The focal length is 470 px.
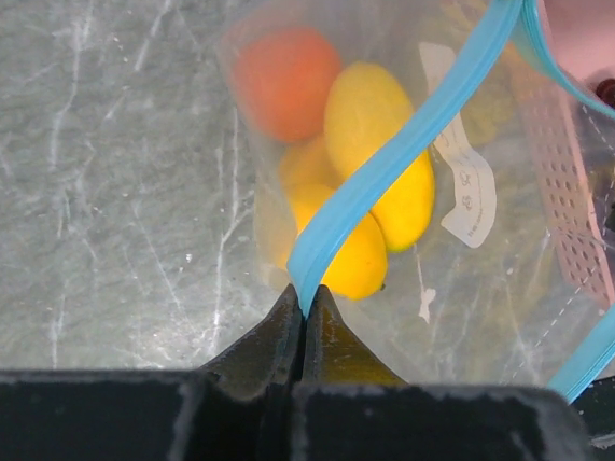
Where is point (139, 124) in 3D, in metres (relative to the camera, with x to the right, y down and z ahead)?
(-0.132, -0.084, 0.375)

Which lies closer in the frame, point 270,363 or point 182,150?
point 270,363

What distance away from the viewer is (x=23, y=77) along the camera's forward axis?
364 millimetres

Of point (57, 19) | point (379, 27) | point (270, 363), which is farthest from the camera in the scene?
point (57, 19)

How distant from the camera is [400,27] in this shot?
0.32 m

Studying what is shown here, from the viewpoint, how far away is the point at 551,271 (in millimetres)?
420

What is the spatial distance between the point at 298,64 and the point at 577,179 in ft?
0.72

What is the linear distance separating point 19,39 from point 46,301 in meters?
0.21

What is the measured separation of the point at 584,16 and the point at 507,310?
0.26 metres

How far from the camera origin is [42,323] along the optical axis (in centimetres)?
40.4

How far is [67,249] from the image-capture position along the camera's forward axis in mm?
392

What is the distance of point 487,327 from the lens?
42.7 centimetres

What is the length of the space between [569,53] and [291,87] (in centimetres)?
24.2

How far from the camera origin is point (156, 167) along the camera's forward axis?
1.256ft

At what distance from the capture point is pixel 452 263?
0.41m

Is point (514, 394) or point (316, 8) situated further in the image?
point (316, 8)

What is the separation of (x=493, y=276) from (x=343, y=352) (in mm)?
368

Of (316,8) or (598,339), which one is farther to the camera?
(316,8)

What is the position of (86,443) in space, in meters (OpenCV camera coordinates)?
(-0.015, 0.014, 0.032)

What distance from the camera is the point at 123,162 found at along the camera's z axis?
38.0cm

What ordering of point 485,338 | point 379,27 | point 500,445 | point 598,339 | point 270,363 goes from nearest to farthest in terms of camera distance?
point 500,445, point 270,363, point 598,339, point 379,27, point 485,338

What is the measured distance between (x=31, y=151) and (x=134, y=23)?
129mm

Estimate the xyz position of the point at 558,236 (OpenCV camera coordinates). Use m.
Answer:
(0.222, 0.005, 0.399)
